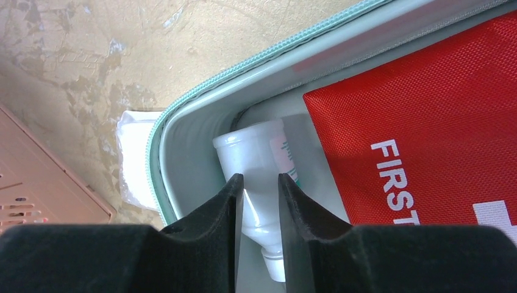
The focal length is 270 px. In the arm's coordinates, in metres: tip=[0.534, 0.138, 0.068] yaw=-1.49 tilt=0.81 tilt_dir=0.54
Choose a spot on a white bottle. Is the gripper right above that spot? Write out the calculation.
White bottle: at (253, 152)
Going straight down, the gripper lands at: (260, 177)
Offset right in the image: about -0.004 m
Offset up in the image: about 0.014 m
Image right, in the arm's axes = (cos(yaw), sin(yaw)) = (cos(-1.49), sin(-1.49)) = (0.081, -0.997)
Image up, in the arm's axes = (-sin(yaw), cos(yaw)) = (0.997, 0.081)
Move = offset right * image right + offset up * image up = -0.004 * (0.081, -0.997) + 0.014 * (0.997, 0.081) = (0.014, 0.005) m
Goal = tip + move = (0.534, 0.138) + (0.014, 0.005) = (0.548, 0.143) m
Length of the move = sqrt(0.014^2 + 0.005^2) = 0.015 m
Lined up (within 0.02 m)? 0.015 < 0.02, so yes
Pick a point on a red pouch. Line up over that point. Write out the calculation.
Red pouch: at (415, 120)
Going straight down, the gripper lands at: (260, 177)
Offset right in the image: about 0.076 m
Offset up in the image: about 0.034 m
Image right, in the arm's axes = (cos(yaw), sin(yaw)) = (cos(-1.49), sin(-1.49)) = (0.081, -0.997)
Image up, in the arm's axes = (-sin(yaw), cos(yaw)) = (0.997, 0.081)
Move = offset right * image right + offset up * image up = 0.076 * (0.081, -0.997) + 0.034 * (0.997, 0.081) = (0.040, -0.073) m
Goal = tip + move = (0.534, 0.138) + (0.040, -0.073) = (0.574, 0.065) m
Length of the move = sqrt(0.040^2 + (-0.073)^2) = 0.083 m
Lined up to begin with (within 0.02 m)? 0.083 >= 0.02, so no
